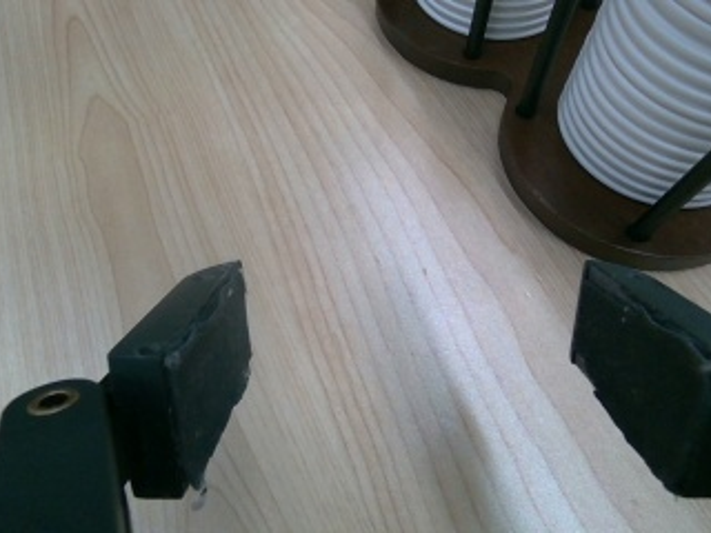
Say the depth of pixel [163, 383].

~66 mm

Find the distance between pixel [347, 29] and the camera.

~233 mm

What's the camera's distance to pixel [583, 174]?

~177 mm

the camera and pixel [96, 420] less than 41 mm apart?

no

